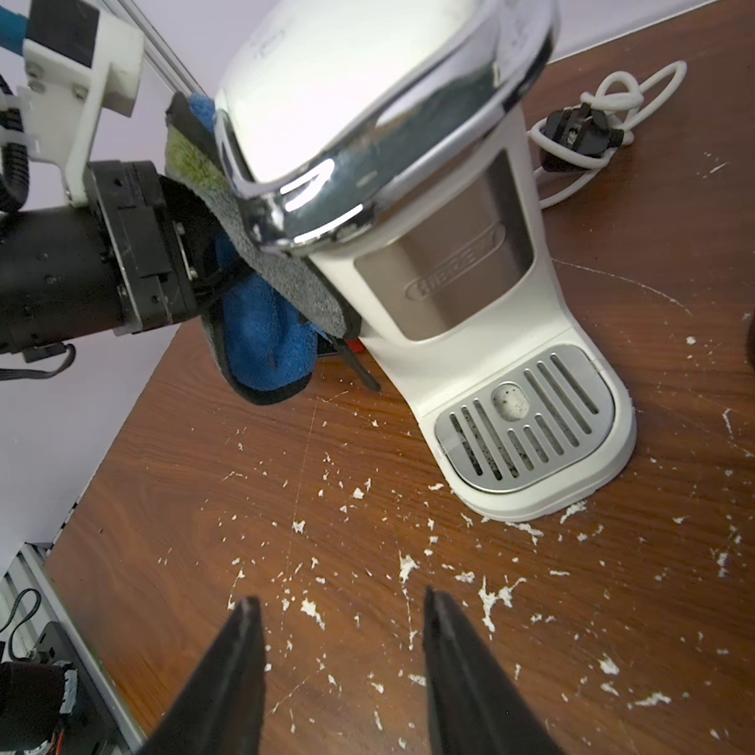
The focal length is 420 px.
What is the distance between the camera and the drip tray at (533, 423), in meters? roughly 0.258 m
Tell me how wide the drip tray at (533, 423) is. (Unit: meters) roughly 0.066 m
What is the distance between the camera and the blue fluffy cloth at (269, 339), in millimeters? roughly 259 mm
